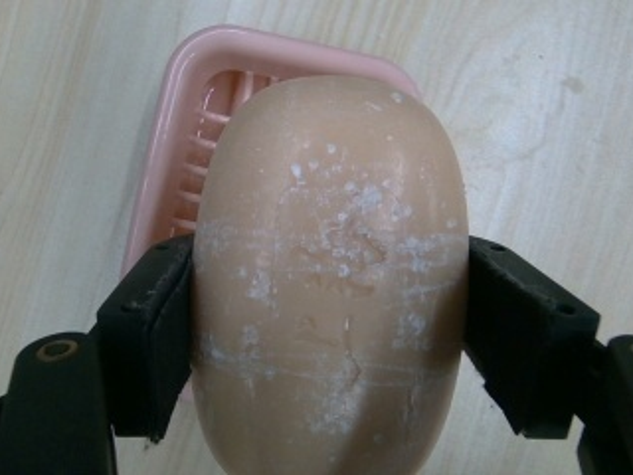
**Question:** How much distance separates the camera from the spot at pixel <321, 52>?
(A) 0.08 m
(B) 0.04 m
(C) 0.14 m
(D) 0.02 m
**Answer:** C

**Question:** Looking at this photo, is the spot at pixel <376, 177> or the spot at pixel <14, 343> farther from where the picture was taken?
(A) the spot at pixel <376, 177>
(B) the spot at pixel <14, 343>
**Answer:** B

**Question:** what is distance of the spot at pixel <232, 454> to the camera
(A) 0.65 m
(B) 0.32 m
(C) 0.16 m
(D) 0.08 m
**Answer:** D

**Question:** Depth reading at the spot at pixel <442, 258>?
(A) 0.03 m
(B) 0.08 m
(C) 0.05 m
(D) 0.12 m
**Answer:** B

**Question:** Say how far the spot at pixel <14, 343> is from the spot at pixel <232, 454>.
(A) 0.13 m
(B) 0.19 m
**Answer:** A

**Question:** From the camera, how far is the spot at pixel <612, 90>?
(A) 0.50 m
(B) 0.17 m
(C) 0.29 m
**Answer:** B

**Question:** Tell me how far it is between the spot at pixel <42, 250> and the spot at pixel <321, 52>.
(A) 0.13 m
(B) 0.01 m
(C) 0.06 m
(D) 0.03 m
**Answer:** A

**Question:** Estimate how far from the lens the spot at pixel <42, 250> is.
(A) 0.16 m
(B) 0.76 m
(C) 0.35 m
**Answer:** A

